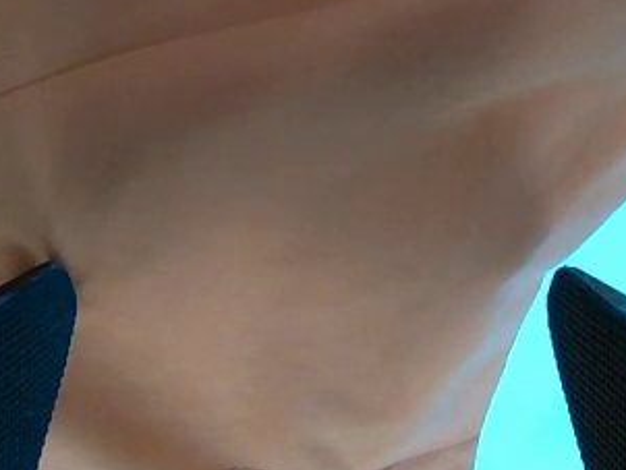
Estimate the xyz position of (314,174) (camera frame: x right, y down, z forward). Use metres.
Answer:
(0.000, -0.011, 0.145)

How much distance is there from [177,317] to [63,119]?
0.147 ft

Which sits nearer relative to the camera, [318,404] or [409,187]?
[409,187]

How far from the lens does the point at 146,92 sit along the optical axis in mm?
131

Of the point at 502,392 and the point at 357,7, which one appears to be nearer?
the point at 357,7

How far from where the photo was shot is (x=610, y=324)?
0.117 metres

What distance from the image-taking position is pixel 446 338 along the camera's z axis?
0.168 meters

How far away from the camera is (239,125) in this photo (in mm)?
136

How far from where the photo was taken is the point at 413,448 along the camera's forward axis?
191 millimetres

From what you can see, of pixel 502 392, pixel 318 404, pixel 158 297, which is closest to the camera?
pixel 158 297

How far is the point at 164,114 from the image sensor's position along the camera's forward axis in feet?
0.437

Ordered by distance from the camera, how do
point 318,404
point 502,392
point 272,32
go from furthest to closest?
point 502,392
point 318,404
point 272,32

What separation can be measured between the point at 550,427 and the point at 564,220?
10.6 cm

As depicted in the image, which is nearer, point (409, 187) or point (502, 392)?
point (409, 187)

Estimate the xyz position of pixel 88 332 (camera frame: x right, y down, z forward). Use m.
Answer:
(-0.042, 0.018, 0.153)

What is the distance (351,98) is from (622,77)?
0.049 m

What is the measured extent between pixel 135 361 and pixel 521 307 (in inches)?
3.15

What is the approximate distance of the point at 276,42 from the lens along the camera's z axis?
13.1cm

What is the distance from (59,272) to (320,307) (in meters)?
0.050

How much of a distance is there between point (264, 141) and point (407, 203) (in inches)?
1.22

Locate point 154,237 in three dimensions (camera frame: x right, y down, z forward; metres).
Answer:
(-0.028, 0.000, 0.144)

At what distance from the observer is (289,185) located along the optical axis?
0.145m

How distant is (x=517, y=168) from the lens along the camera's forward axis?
0.491 ft
